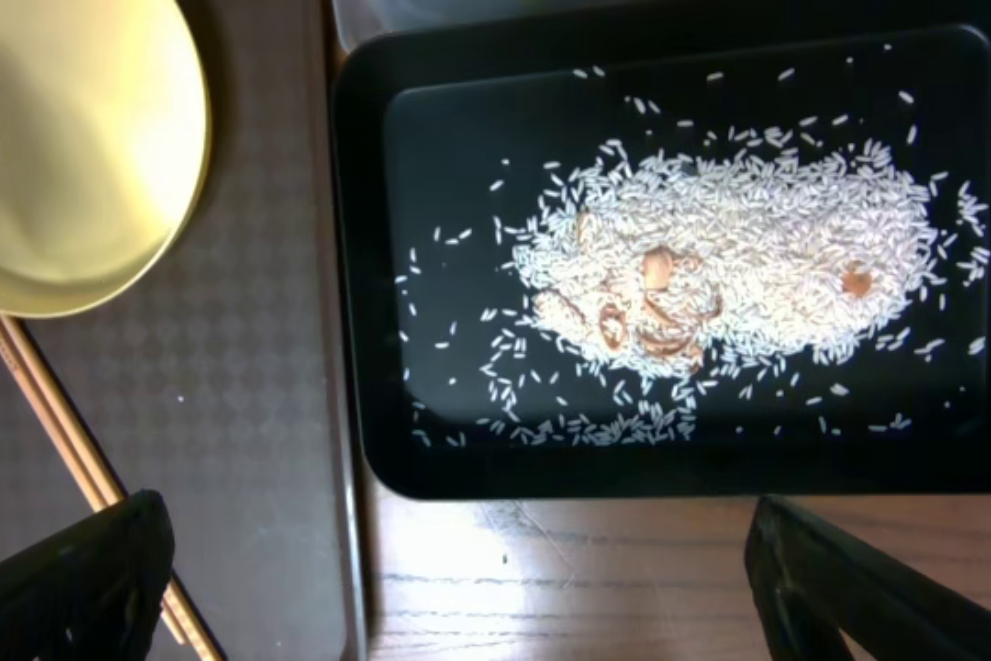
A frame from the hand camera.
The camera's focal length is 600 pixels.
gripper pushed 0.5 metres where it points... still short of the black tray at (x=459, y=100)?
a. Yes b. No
b

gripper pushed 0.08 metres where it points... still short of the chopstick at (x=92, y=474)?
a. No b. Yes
b

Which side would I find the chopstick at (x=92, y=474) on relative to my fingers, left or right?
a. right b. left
b

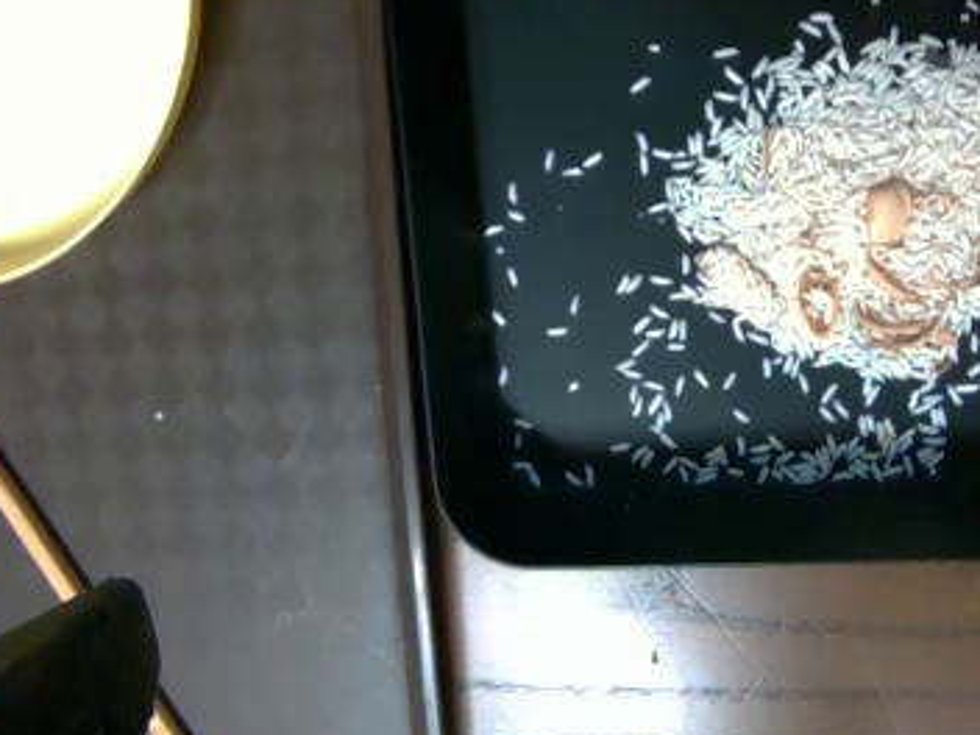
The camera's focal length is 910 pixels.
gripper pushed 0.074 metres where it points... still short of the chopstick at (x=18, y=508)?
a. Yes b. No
a

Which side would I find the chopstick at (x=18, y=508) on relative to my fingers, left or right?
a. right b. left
b

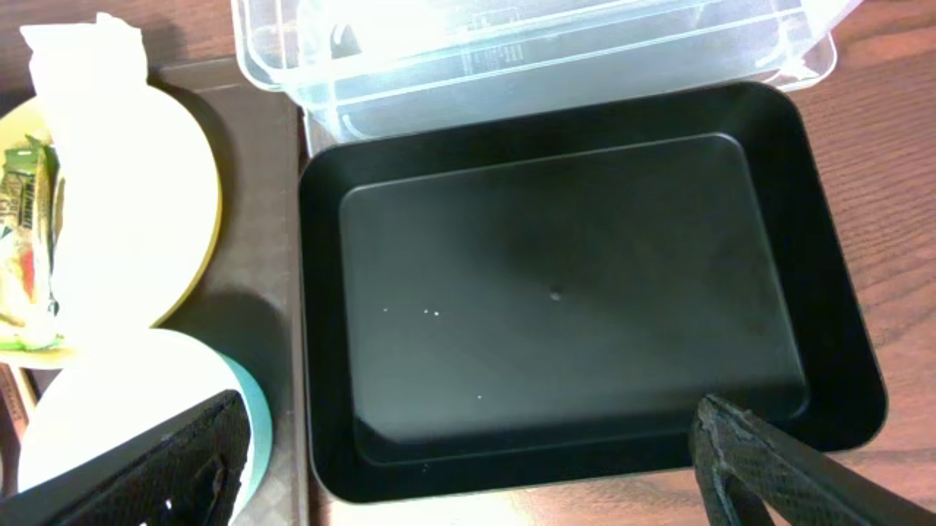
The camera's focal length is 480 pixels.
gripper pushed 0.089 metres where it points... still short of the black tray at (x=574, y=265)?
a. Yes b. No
a

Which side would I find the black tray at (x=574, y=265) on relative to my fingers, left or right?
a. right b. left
a

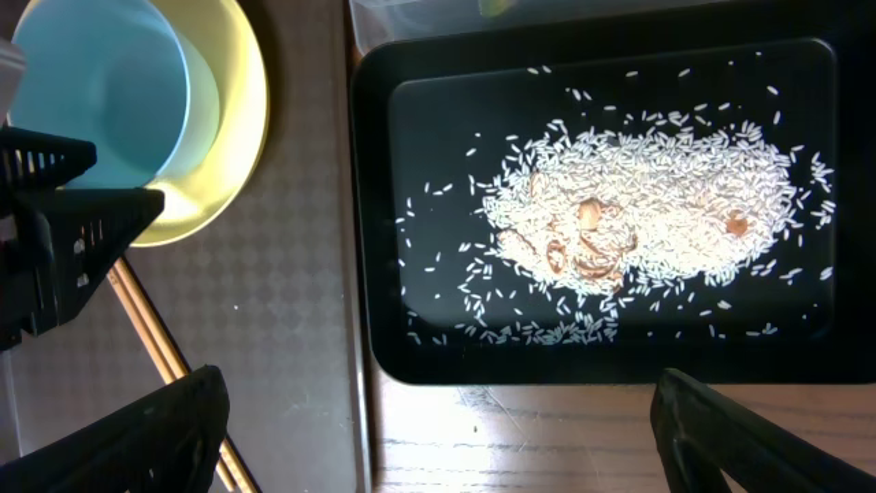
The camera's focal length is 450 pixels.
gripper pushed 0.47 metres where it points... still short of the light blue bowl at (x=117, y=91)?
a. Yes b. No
b

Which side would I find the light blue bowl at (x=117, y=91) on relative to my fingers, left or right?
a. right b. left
b

